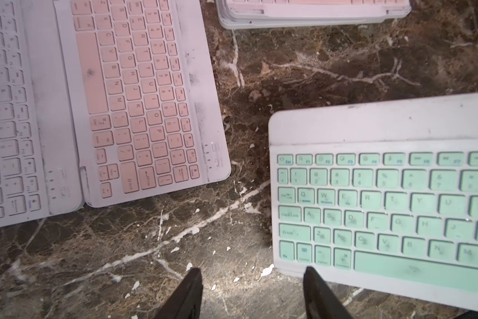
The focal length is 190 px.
Operator: From the fingertips, how would one move along the gripper's axes to arrive at the pink keyboard located at <145, 153>? [cm] A rough figure will do. Answer in JSON. Count left and down and forward as positive.
Robot: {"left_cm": 12, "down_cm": -1, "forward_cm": 13}
Operator: Would you say the mint-green keypad located at <386, 175> is less than 7.8 centimeters from the gripper's fingertips? Answer in JSON.
Robot: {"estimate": false}
